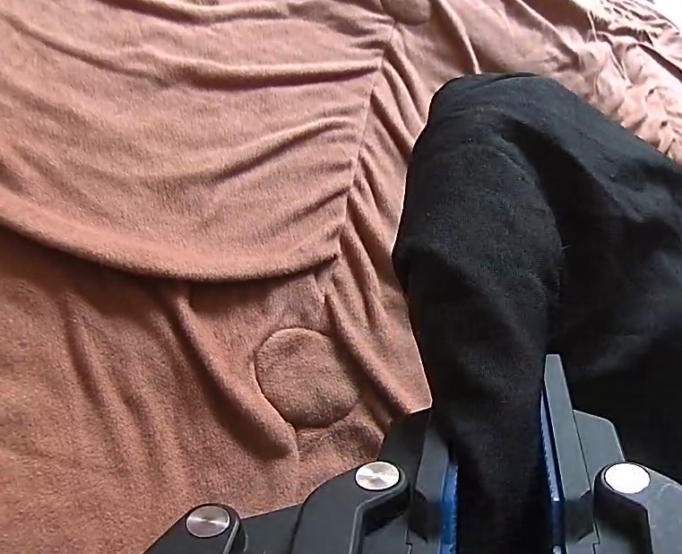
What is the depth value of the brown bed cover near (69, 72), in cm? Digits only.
27.9

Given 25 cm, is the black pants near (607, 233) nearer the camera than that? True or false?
True

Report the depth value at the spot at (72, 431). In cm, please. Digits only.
20.5

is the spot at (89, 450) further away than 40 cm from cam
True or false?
False

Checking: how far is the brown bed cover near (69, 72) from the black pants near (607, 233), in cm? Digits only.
29.5

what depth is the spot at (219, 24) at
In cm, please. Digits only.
35.3

